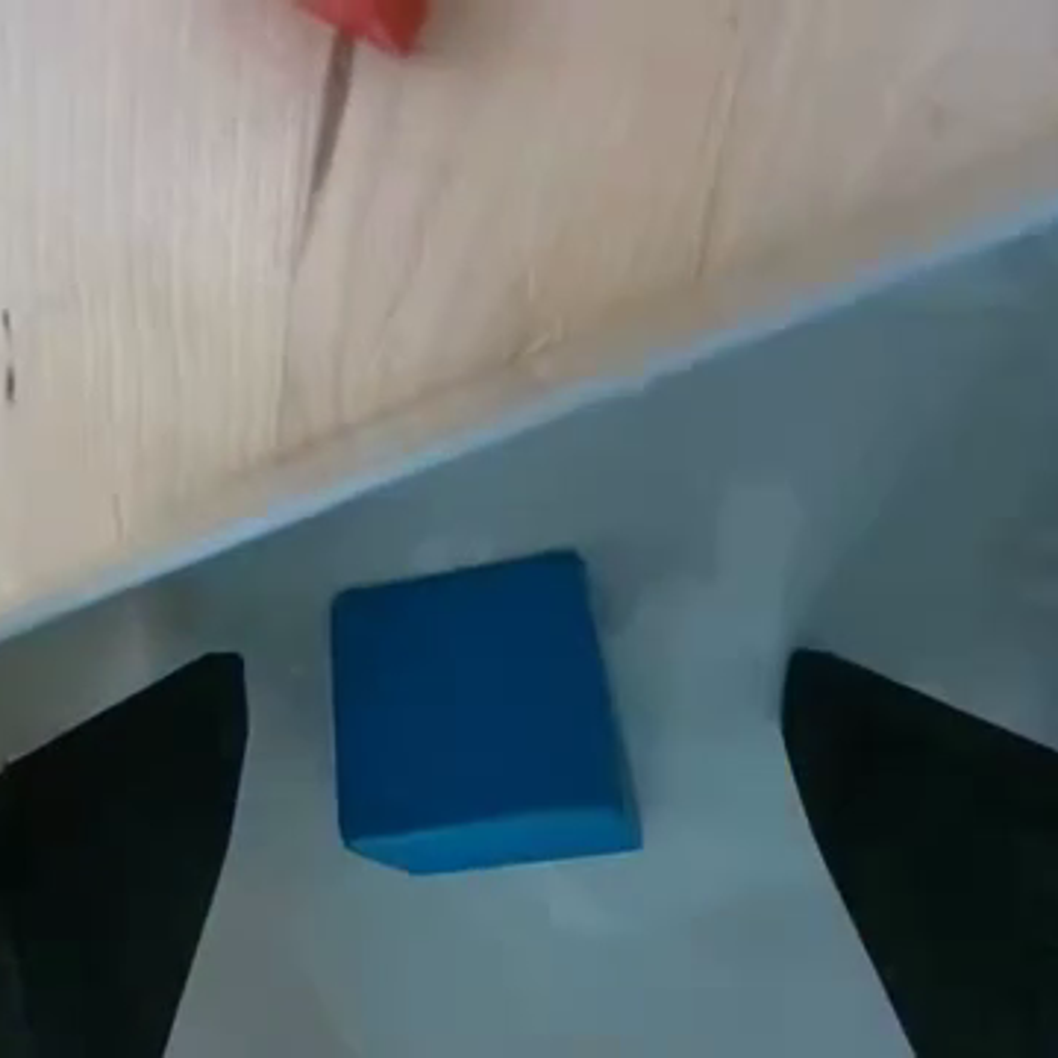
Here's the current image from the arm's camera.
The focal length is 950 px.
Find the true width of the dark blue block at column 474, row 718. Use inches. 1.3 in
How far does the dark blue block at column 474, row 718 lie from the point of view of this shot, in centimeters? 11.4 cm
